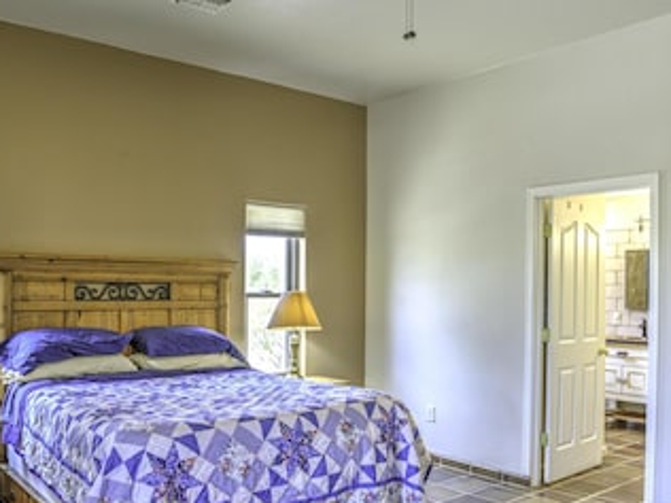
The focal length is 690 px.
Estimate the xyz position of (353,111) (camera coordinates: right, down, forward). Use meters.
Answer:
(0.16, -1.22, 6.13)

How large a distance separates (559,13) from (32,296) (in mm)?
3603

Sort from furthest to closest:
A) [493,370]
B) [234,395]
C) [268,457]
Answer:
[493,370] → [234,395] → [268,457]

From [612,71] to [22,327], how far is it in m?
4.01

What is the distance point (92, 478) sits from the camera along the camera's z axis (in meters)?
2.74

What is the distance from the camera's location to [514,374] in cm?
485

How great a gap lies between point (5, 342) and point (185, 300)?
1222 mm

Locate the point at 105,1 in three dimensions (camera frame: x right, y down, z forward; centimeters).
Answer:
(-131, -141, 405)

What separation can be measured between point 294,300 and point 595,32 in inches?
104

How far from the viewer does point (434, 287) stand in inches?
216

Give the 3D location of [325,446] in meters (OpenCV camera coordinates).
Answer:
(-0.04, 0.90, 3.09)

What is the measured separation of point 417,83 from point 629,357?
134 inches

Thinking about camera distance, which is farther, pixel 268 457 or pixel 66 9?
pixel 66 9

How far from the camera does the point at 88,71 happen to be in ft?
15.3

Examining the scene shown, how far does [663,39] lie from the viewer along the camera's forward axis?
4078 millimetres

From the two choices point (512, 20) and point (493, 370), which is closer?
point (512, 20)

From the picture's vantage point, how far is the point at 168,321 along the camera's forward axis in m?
4.83

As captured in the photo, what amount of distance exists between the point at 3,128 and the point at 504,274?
345 cm

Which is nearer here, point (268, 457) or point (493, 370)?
point (268, 457)

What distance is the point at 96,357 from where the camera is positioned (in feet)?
13.4

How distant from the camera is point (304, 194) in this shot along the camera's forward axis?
18.9 ft

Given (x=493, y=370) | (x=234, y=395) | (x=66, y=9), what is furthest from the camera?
(x=493, y=370)

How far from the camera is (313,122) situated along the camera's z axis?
19.2ft
